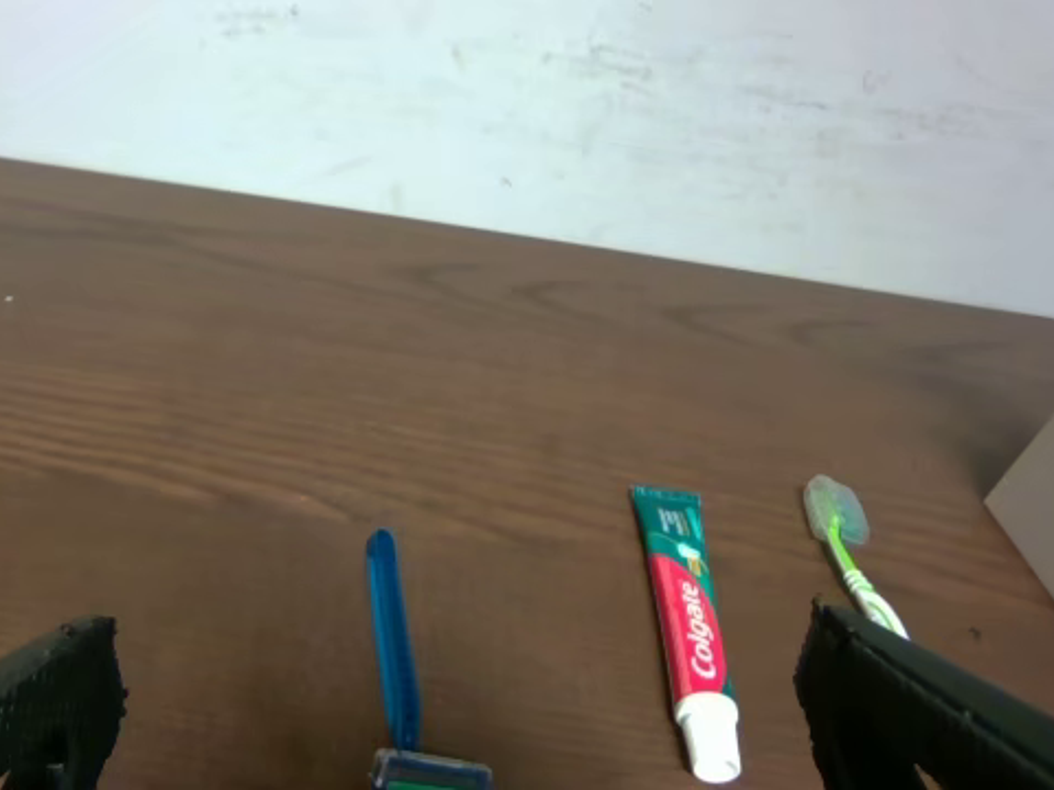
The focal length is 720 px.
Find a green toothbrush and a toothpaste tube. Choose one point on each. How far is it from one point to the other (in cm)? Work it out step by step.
Green toothbrush: pixel (839, 523), depth ≈ 34.7 cm
Toothpaste tube: pixel (668, 508), depth ≈ 34.0 cm
Gap in the image plane ≈ 8.7 cm
Depth gap = 34.7 - 34.0 = 0.7 cm
Straight-line distance = √(gap in the image plane² + depth gap²) = √(8.7² + 0.7²) = 8.7 cm
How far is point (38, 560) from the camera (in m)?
0.282
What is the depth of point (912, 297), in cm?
61.1
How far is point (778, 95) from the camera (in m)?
0.520
